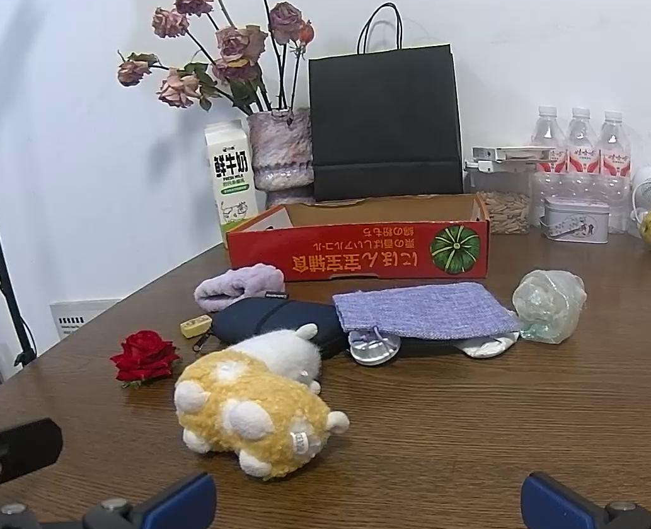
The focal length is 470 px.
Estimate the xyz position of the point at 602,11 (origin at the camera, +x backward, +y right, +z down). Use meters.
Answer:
(-0.662, 0.476, -0.501)

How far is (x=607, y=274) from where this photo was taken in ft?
1.715

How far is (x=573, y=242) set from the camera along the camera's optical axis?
67.2 cm

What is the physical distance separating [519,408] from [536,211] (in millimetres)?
572

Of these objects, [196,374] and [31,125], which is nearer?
[196,374]

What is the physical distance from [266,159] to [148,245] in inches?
18.45

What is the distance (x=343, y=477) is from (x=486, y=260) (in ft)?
1.179

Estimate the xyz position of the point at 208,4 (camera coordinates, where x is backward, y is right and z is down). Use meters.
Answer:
(-0.666, -0.195, -0.432)

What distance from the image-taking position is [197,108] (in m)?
0.980

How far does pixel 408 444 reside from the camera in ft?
0.851

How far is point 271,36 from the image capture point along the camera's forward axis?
27.91 inches

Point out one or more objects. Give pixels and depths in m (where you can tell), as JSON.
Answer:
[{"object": "lilac rolled cloth", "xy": [237, 287], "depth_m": 0.492}, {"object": "clear crumpled ball", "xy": [548, 304]}, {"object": "purple cloth bag", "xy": [420, 307], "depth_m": 0.384}, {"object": "dark pouch", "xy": [267, 319]}, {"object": "red cardboard box", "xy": [363, 250], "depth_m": 0.559}, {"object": "small yellow block", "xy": [196, 325], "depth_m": 0.465}]

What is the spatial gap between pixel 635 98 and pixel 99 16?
120.9cm

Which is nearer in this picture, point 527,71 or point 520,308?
point 520,308

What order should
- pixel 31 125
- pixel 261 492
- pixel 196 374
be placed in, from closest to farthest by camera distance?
pixel 261 492, pixel 196 374, pixel 31 125

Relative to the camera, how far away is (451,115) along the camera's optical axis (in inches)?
27.99

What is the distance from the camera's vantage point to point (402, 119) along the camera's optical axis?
0.748 meters

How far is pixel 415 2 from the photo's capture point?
0.778 meters
